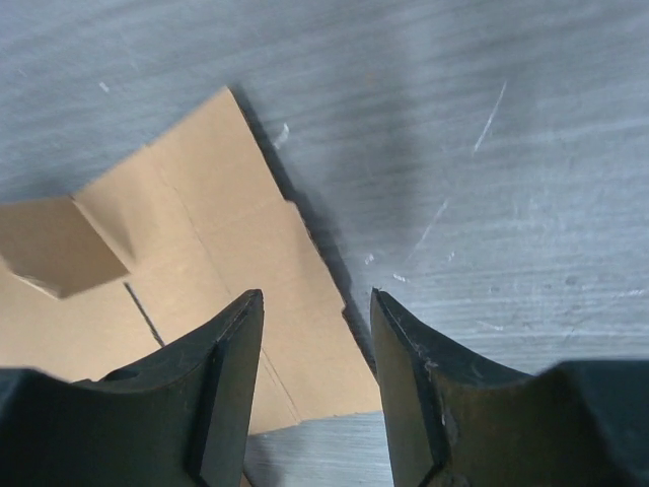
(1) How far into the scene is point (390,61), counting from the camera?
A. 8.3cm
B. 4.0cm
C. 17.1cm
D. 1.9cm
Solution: C.
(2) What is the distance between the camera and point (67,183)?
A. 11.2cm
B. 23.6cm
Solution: B.
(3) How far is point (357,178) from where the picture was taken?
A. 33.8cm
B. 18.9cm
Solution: B.
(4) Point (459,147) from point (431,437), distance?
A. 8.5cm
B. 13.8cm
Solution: B.
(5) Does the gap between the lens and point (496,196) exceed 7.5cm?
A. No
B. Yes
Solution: B.
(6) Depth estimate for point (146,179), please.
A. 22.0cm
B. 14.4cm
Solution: A.
